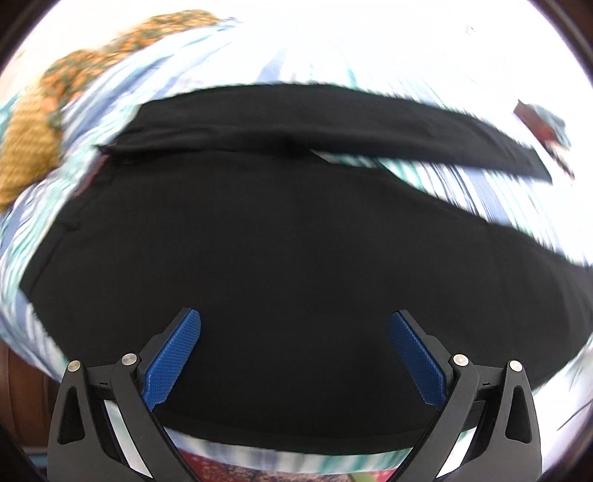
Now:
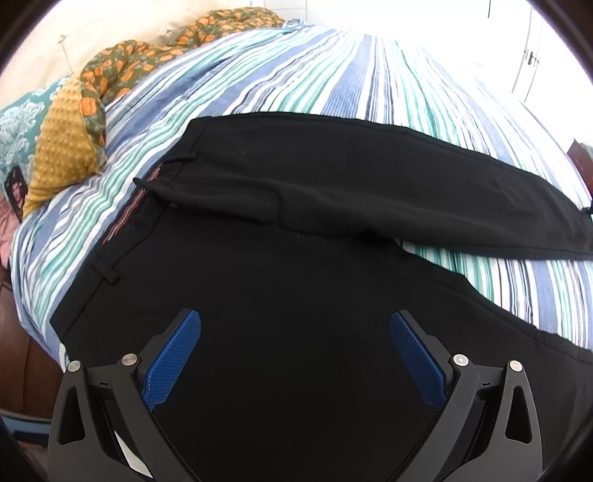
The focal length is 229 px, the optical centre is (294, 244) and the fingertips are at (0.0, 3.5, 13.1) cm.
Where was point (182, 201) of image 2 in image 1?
[135, 152]
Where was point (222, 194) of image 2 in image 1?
[168, 139]
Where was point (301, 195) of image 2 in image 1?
[232, 128]
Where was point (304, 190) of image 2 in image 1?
[234, 125]
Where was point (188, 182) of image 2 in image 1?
[139, 140]
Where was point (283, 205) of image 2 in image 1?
[215, 136]
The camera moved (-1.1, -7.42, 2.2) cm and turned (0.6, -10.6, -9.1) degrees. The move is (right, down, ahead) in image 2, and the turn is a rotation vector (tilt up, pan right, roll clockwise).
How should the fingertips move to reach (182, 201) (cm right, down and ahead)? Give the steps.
In image 1: (135, 152)
Lens distortion: too large to triangulate
Depth by eye: about 17.9 cm
Right of the camera: about -9.7 cm
Down from the camera: about -3.7 cm
From the fingertips = (right, down, depth) - fingertips = (-9.7, -3.7, 17.9) - (0.0, 3.5, 13.1) = (-9.7, -7.2, 4.8) cm
Between the fingers? no
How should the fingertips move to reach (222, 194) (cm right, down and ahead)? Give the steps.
In image 1: (168, 139)
Lens distortion: too large to triangulate
Depth by eye: about 18.1 cm
Right of the camera: about -5.9 cm
Down from the camera: about -4.2 cm
From the fingertips = (right, down, depth) - fingertips = (-5.9, -4.2, 18.1) - (0.0, 3.5, 13.1) = (-5.9, -7.7, 5.0) cm
Between the fingers? no
